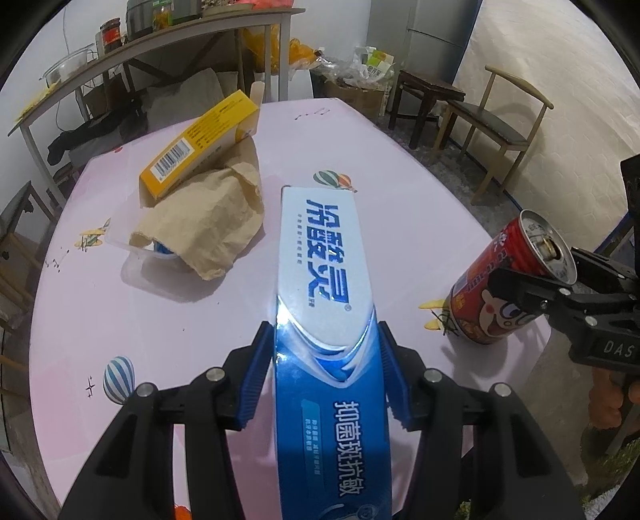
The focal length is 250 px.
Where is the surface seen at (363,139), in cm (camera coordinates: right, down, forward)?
(6.7, -20.6, 34.6)

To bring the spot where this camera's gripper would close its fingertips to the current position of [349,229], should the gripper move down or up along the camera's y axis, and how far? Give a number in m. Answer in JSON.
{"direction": "up", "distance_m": 0.058}

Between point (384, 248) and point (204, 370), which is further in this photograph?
point (384, 248)

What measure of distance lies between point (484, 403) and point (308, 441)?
0.222ft

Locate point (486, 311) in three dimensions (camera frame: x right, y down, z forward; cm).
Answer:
(11.3, 2.9, 13.8)

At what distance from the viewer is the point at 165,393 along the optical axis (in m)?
0.07

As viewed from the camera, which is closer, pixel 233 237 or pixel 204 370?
pixel 204 370

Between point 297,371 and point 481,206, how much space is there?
1.31 metres

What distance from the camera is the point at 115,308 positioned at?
0.17m

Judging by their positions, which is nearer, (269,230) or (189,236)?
(189,236)

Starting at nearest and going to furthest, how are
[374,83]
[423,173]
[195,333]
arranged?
[195,333] → [423,173] → [374,83]

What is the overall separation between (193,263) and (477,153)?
5.747 feet

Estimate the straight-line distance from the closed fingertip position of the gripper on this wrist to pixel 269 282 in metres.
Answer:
0.08

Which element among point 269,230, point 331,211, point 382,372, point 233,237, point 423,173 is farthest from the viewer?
point 423,173

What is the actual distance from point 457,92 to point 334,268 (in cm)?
149.6

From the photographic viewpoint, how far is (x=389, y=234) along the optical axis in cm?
23.3

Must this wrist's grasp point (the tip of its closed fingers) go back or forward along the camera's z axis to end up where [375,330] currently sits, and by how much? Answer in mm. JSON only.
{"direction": "back", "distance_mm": 22}

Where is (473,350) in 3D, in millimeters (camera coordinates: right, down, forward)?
(128, 68, 169)

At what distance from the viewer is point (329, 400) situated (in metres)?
0.09

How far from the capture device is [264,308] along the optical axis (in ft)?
0.60

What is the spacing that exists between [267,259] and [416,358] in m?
0.15

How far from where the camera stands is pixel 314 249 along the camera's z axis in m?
0.13

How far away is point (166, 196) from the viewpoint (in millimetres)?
172

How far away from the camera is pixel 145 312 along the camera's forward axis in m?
0.17

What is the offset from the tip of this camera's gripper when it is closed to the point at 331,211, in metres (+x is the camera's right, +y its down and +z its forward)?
(0.007, -0.069, 0.012)

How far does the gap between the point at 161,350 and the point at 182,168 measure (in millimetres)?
147

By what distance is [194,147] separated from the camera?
0.17m
